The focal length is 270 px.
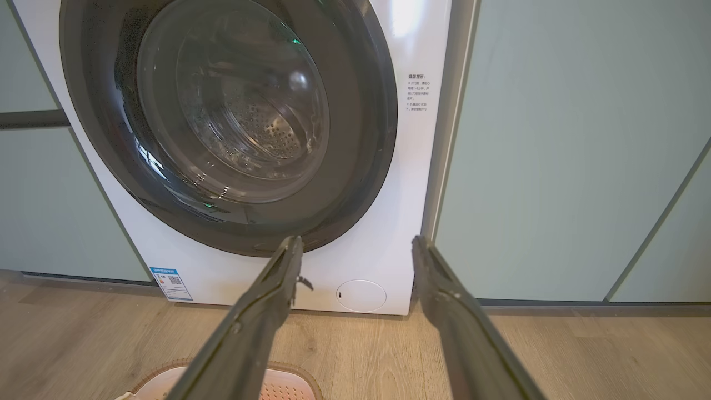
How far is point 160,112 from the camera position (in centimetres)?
43.6

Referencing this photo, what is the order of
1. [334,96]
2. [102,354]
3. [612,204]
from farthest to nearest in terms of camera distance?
[102,354] > [612,204] > [334,96]

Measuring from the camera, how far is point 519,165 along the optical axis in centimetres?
45.2

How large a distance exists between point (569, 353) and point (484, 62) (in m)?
0.64

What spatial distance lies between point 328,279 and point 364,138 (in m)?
0.33

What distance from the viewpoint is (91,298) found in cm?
72.7

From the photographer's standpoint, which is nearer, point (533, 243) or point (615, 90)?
point (615, 90)

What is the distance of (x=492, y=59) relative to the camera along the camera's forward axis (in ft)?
1.23

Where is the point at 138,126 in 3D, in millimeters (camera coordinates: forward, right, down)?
(433, -347, -115)

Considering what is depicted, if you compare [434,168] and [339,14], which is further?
[434,168]

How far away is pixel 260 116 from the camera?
1.456 ft

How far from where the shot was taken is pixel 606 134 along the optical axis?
0.42m

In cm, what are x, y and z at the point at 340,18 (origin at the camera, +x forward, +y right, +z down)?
(32.4, -1.6, -21.4)

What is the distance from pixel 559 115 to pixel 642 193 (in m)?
0.24

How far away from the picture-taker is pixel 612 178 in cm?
45.7

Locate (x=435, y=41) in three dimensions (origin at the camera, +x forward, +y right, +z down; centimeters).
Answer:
(35.5, 10.7, -20.4)

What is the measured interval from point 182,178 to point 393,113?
382 mm

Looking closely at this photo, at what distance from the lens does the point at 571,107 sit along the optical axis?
403 mm

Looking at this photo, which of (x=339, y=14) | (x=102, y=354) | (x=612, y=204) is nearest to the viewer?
(x=339, y=14)

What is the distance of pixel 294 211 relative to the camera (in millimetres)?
474

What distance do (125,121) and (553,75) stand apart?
64.9 cm

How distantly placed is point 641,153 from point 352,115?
1.586ft

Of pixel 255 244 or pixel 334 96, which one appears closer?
pixel 334 96
